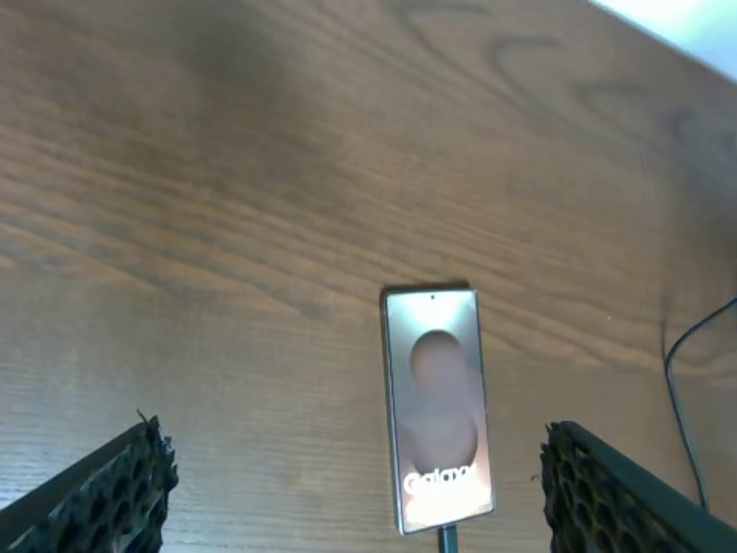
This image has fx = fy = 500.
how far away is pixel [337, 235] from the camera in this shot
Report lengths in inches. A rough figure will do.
The camera is 13 inches from pixel [337, 235].

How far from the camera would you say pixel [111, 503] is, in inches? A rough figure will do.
3 inches or so.

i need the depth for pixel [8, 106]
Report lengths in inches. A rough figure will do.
10 inches.

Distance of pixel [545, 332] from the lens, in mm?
I'd estimate 416 millimeters.

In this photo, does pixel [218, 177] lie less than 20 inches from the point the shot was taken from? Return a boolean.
true

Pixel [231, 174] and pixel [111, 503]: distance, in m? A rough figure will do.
Roughly 0.26 meters.

